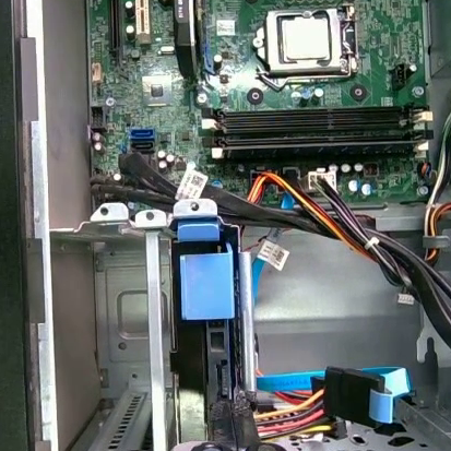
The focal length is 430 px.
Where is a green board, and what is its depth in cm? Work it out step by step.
Location: (388, 13)
Edge pixels: (91, 88), (425, 88)
Span in the image = 425 - 91 = 334 px
Real span: about 24.2 cm
Depth = focal length * real span / span in the image = 430 * 24.2 / 334 = 31.2 cm
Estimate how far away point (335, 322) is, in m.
0.331
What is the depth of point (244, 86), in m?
0.313
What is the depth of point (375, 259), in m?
0.259
